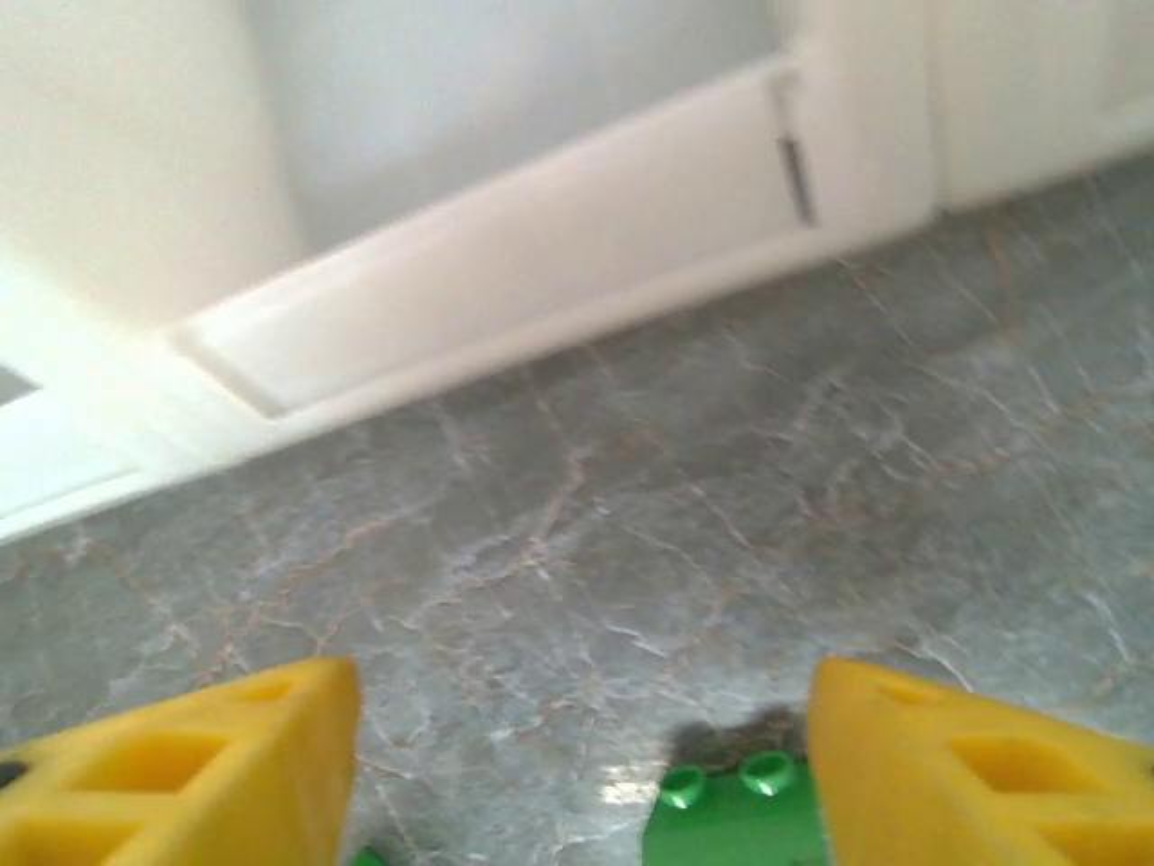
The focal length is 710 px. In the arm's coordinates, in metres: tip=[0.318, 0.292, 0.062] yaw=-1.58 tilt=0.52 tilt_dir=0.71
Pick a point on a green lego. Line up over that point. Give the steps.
Green lego: pixel (751, 816)
Spot straight below the gripper: (667, 596)
Gap right in the image: about 0.018 m
Gap up in the image: about -0.033 m
Image right, in the arm's axes = (cos(yaw), sin(yaw)) = (cos(-1.58), sin(-1.58)) = (-0.009, -1.000)
Image up, in the arm's axes = (-sin(yaw), cos(yaw)) = (1.000, -0.009)
Move = gap right * image right + gap up * image up = 0.018 * (-0.009, -1.000) + (-0.033) * (1.000, -0.009) = (-0.033, -0.018) m
Goal = tip + move = (0.318, 0.292) + (-0.033, -0.018) = (0.285, 0.274) m
Distance to move = sqrt((-0.033)^2 + (-0.018)^2) = 0.038 m
Already lined up (within 0.02 m)? 0.038 >= 0.02, so no
